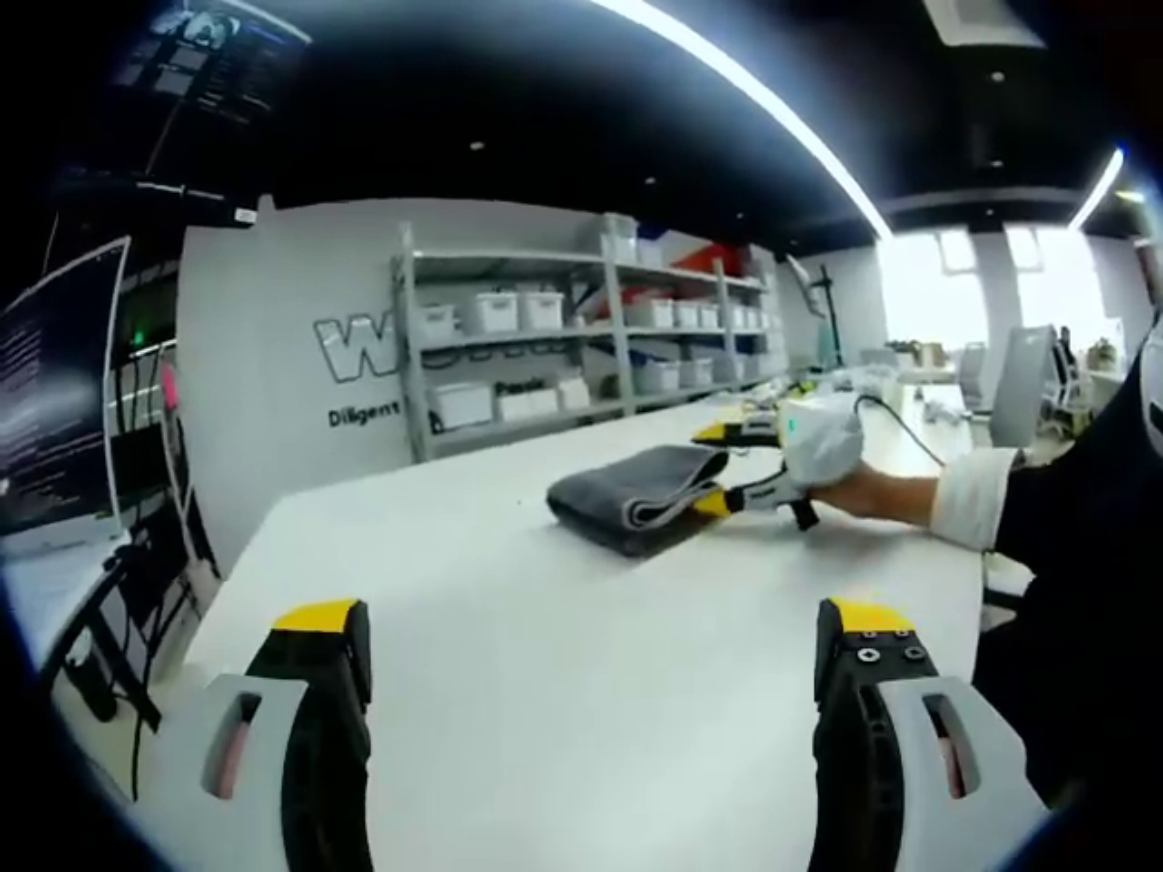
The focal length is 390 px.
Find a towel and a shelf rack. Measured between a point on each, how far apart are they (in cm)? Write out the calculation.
Towel: at (627, 504), depth: about 36.4 cm
Shelf rack: at (604, 271), depth: about 299.6 cm
Difference across the image: about 142.3 cm
Depth difference = 299.6 - 36.4 = 263.2 cm
Straight-line distance = sqrt(difference across the image^2 + depth difference^2) = sqrt(142.3^2 + 263.2^2) = 299.2 cm
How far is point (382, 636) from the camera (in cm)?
25.7
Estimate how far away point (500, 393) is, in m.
3.032
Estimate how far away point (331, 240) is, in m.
2.100
